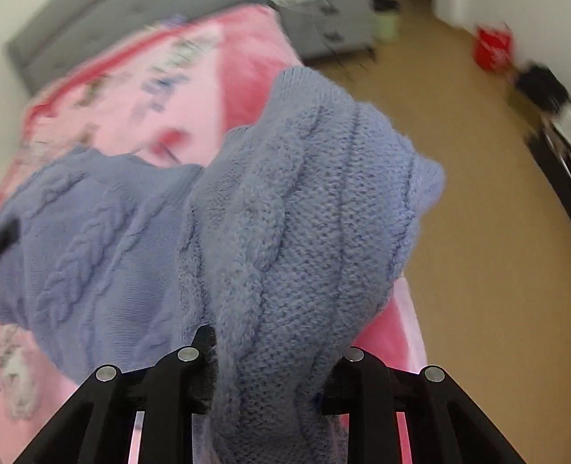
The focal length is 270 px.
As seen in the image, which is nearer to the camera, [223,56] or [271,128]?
[271,128]

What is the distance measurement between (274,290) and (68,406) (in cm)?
7.1

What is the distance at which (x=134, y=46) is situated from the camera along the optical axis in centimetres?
84.5

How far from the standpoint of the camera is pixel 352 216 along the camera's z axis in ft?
0.257

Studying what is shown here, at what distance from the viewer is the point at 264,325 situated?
0.073 m

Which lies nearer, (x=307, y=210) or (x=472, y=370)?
(x=307, y=210)

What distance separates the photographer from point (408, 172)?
0.286 ft

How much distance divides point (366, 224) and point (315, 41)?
145.3 centimetres

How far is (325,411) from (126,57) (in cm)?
130.3

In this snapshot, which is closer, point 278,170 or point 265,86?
point 278,170

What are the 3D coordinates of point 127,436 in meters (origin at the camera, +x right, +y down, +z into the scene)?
(-0.044, 0.058, 0.051)

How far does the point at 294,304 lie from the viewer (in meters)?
0.074

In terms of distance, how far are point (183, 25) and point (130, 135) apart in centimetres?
83.0

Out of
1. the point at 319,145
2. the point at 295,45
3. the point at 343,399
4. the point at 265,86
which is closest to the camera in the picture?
the point at 343,399

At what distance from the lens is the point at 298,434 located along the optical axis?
67mm

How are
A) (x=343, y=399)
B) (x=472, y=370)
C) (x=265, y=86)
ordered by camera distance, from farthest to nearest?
1. (x=472, y=370)
2. (x=265, y=86)
3. (x=343, y=399)

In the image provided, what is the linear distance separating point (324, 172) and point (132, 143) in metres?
0.506

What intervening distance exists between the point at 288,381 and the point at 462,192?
0.972 m

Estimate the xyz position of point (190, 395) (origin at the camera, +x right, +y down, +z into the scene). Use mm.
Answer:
(-27, 48, 65)

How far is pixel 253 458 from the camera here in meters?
0.061

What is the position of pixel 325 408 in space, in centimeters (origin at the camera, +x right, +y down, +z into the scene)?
(1.3, 5.3, 6.9)

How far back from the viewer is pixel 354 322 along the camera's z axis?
0.239ft

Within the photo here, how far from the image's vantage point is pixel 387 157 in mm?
87
